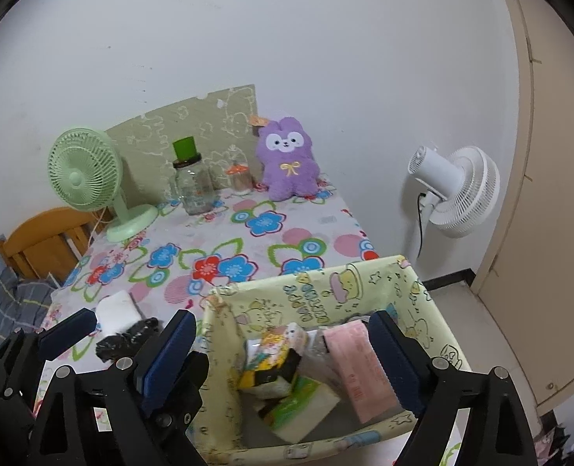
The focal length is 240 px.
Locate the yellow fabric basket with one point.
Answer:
(323, 289)

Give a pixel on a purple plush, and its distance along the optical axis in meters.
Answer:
(289, 156), 0.548 meters

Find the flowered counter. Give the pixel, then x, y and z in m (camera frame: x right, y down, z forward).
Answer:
[244,230], at (-0.085, -0.005, 0.484)

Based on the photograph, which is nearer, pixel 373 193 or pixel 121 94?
pixel 121 94

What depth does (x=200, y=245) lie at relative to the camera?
46.0cm

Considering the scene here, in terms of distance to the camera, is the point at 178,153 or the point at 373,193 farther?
the point at 373,193

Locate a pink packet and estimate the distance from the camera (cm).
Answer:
(362, 375), 17.2 cm

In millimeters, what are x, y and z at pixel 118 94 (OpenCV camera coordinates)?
(-479, -411, 481)

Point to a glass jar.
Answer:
[194, 183]

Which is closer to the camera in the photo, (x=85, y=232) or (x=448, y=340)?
(x=448, y=340)

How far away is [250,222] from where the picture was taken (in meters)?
0.51

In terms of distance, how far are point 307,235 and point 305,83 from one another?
1.389 ft

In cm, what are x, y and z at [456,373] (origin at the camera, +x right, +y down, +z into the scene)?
(5.8, 4.6, 5.6)

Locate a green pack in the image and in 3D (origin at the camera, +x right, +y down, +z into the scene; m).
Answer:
(303,406), at (0.013, 0.125, 0.142)

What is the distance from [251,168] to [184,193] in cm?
22.1

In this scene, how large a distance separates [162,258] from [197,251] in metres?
0.08

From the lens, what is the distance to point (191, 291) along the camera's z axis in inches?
14.05

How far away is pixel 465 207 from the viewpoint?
0.50 meters

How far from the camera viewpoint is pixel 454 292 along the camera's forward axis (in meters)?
1.10

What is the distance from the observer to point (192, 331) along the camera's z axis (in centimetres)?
9.6

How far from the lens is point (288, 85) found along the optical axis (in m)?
0.56

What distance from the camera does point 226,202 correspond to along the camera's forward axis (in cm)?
60.5

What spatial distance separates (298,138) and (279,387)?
0.54 meters
